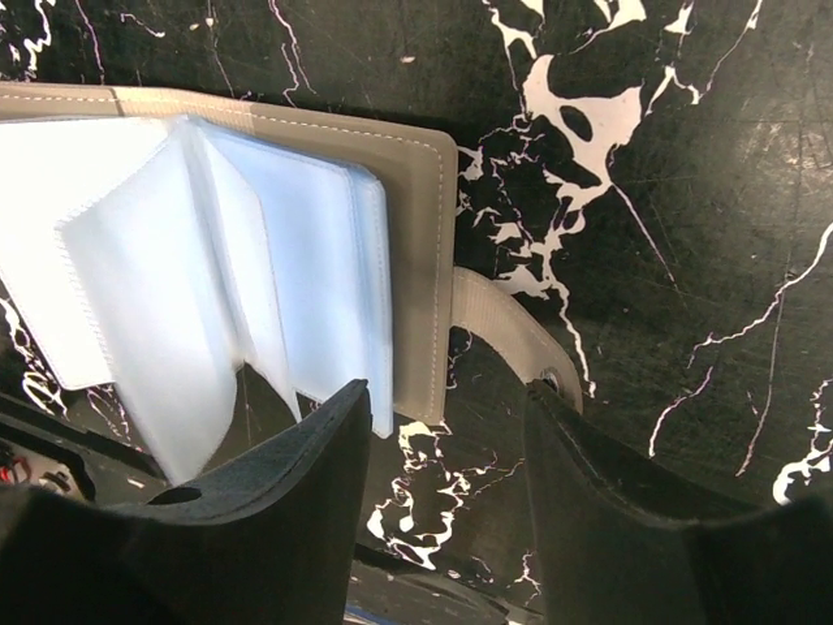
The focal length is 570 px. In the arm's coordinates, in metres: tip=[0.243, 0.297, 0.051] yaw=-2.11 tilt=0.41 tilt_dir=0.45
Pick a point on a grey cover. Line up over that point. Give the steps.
Grey cover: pixel (417, 195)
Going straight down, the gripper lands at: (481, 316)
Offset right in the picture ~ -0.018 m
Offset up in the picture ~ 0.039 m
Picture right, in the arm's axes = (cos(yaw), sin(yaw)) = (cos(-2.11), sin(-2.11)) = (-0.513, -0.858)
Picture up, in the arm's axes = (-sin(yaw), cos(yaw)) = (0.858, -0.513)
Move = offset right * picture right + offset up * picture up = -0.018 * (-0.513, -0.858) + 0.039 * (0.858, -0.513) = (0.043, -0.005) m
Goal = tip + move = (0.243, 0.297) + (0.043, -0.005) = (0.286, 0.292) m
Distance to move = sqrt(0.043**2 + (-0.005)**2) = 0.043 m
Lined up to begin with (within 0.02 m)? 0.043 >= 0.02, so no
